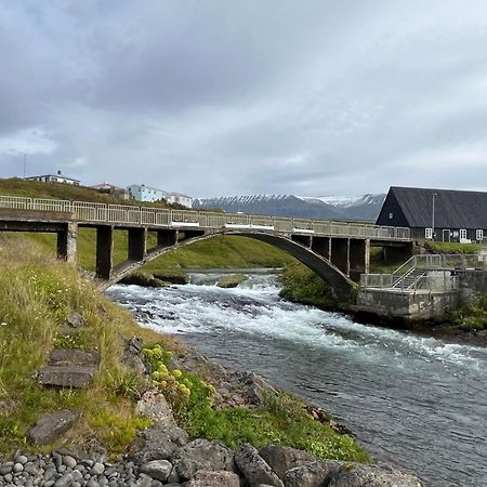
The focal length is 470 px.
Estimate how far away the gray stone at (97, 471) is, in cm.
593.4
